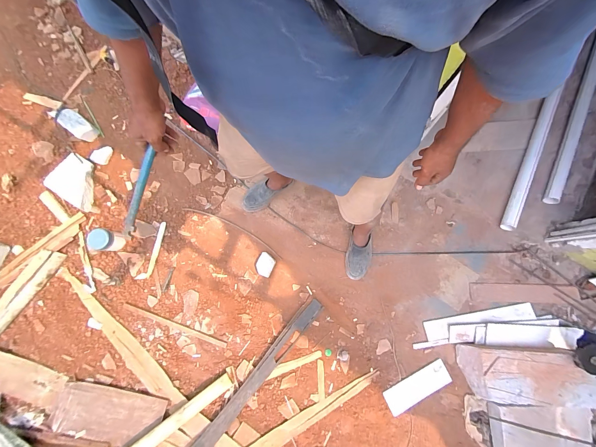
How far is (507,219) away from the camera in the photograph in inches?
47.88

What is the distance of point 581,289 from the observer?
1.199 meters

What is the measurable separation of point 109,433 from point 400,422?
3.851 ft

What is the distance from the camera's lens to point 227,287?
1208mm

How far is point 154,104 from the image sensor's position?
1.776 feet

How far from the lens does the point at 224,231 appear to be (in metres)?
1.251

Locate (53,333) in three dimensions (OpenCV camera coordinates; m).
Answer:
(-1.086, 0.489, 1.185)

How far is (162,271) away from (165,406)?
551 millimetres

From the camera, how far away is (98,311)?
115.4cm

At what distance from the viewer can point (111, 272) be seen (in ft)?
3.973

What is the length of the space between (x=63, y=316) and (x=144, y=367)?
45.0 cm

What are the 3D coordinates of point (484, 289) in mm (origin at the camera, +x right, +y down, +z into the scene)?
(840, 297, 1200)

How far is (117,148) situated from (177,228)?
51.2cm

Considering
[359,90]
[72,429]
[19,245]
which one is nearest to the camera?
[359,90]

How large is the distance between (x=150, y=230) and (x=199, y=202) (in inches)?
10.03

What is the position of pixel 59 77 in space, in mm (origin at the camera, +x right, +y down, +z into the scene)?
(-1223, -748, 1363)

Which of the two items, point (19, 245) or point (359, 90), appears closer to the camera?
point (359, 90)

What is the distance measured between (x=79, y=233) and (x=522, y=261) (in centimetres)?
202.8

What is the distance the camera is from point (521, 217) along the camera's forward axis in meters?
1.252

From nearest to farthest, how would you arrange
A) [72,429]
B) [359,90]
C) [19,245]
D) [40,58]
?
[359,90], [72,429], [19,245], [40,58]

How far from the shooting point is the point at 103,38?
1402mm

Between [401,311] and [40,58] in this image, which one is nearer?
[401,311]

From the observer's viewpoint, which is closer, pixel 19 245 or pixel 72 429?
pixel 72 429
